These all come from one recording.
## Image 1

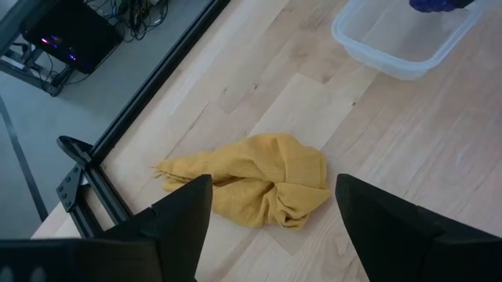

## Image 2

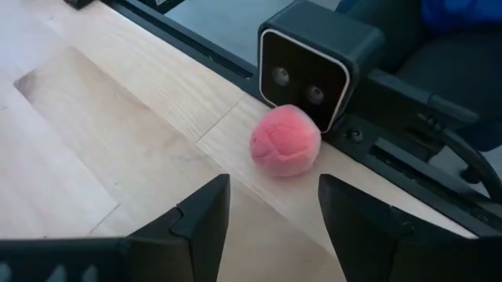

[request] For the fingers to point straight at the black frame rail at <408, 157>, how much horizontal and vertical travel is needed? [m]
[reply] right: 0.066; up: 0.007
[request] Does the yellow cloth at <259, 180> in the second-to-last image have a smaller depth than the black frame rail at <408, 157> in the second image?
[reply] No
